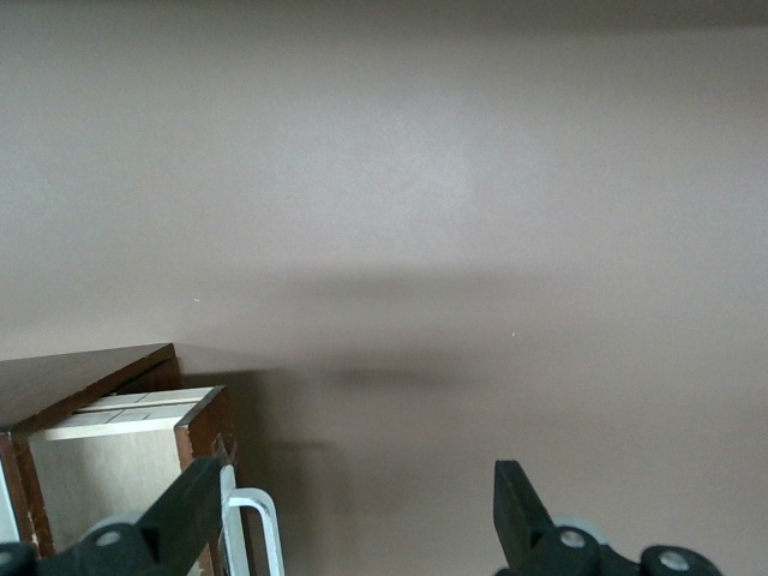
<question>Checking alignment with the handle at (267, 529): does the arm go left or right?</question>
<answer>left</answer>
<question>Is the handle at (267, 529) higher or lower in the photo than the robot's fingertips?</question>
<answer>lower</answer>
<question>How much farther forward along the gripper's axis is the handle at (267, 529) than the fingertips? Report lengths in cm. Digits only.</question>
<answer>16.9</answer>
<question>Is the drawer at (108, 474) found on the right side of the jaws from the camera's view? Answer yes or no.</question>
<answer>no</answer>
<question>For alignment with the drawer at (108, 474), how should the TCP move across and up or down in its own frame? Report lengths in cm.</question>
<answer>left by 22.1, down by 13.4</answer>
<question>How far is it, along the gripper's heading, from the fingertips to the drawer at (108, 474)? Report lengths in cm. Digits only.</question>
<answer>20.6</answer>
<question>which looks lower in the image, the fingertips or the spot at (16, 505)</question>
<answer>the spot at (16, 505)</answer>
